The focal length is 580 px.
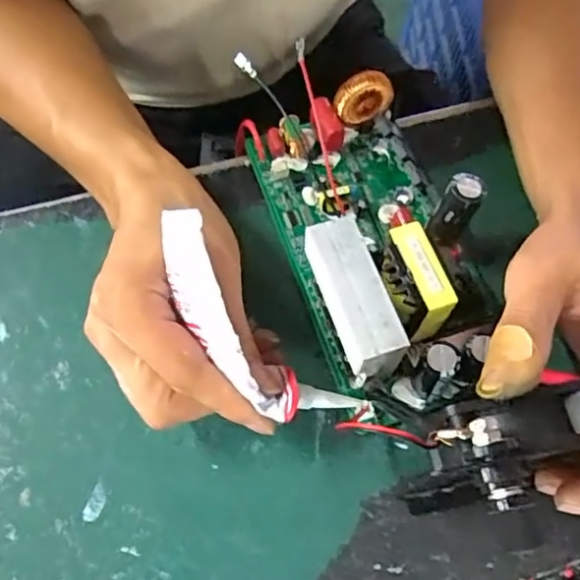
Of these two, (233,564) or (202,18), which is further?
(202,18)

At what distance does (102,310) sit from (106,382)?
72 millimetres

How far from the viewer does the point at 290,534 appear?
26.6 centimetres

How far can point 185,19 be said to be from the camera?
394 mm

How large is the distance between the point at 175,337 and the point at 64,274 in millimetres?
114

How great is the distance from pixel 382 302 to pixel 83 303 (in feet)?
0.526

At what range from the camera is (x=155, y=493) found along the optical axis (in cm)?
27.3

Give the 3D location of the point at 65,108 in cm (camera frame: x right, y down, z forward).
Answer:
(-11.8, -9.5, 30.5)

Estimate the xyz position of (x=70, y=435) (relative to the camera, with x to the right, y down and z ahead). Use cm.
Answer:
(-10.7, 7.1, 28.4)

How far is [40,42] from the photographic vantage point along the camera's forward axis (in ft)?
1.058

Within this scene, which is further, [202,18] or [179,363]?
[202,18]

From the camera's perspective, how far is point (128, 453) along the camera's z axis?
0.281m

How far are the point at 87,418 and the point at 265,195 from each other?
0.157m

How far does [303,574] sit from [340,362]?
0.100 meters

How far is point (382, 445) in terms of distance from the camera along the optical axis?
11.20 inches

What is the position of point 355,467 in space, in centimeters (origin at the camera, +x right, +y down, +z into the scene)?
(3.2, 8.6, 28.0)

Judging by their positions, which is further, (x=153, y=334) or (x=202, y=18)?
(x=202, y=18)

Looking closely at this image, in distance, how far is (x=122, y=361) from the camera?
0.817ft

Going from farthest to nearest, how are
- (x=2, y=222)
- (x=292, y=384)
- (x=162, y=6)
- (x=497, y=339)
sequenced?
(x=162, y=6) > (x=2, y=222) > (x=292, y=384) > (x=497, y=339)

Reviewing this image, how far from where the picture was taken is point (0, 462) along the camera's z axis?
27.8 cm

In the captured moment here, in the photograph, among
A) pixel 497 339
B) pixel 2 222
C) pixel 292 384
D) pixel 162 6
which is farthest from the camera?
pixel 162 6

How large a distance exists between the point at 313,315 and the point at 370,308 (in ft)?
0.190

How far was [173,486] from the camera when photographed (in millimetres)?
275
